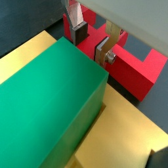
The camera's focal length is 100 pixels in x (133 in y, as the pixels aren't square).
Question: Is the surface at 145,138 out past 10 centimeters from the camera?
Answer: no

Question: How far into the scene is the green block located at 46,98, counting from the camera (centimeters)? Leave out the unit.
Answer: 4.6

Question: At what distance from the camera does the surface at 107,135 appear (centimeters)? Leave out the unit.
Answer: 6.5

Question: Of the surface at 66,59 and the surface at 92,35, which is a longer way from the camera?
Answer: surface at 92,35

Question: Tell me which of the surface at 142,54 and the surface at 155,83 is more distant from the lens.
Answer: surface at 142,54

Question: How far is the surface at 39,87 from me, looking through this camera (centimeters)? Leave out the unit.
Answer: 4.9

